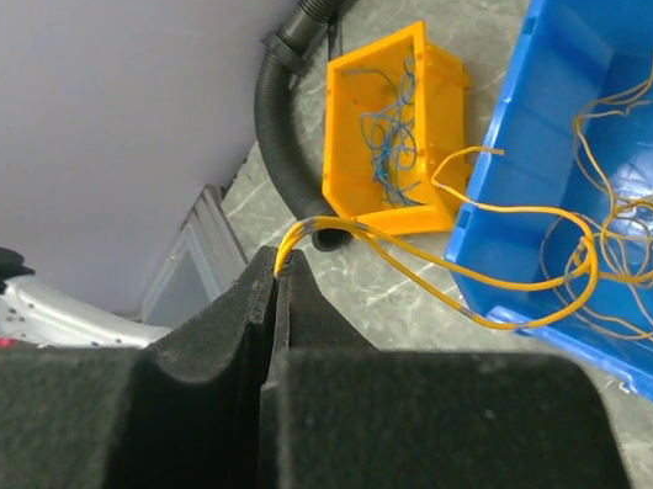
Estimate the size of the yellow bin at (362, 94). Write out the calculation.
Real size ≈ 18.6 cm
Edge pixels: (392, 233), (400, 31)
Size in pixels = sqrt((400 - 392)^2 + (233 - 31)^2) = 202 px
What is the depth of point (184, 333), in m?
0.085
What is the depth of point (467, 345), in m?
0.464
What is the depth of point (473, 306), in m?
0.396
